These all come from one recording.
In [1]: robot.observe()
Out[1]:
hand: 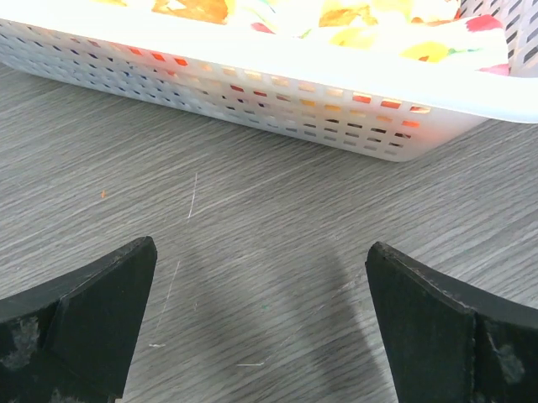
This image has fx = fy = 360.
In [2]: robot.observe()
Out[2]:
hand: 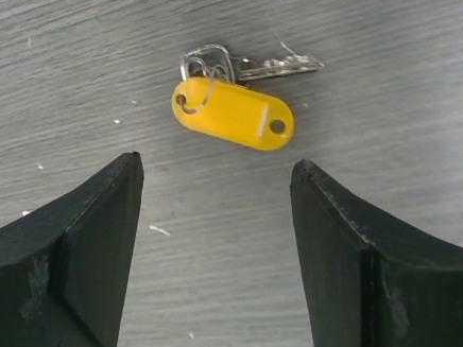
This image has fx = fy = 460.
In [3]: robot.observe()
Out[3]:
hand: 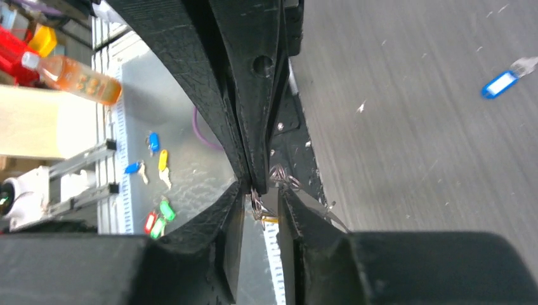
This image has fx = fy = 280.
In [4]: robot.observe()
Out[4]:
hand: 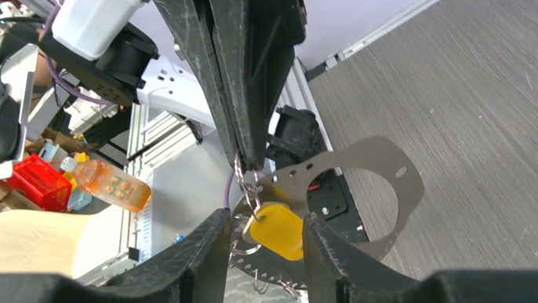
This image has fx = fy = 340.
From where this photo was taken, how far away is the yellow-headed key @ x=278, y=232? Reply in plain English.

It's 0.158 m away.

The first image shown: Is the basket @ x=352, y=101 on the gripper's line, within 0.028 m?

nope

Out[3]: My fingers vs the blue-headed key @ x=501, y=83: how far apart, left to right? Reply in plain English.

Close to 0.341 m to the right.

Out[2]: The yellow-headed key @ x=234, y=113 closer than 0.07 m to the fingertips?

yep

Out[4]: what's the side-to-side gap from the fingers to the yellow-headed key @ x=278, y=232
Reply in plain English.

I'd say 0.006 m to the right.

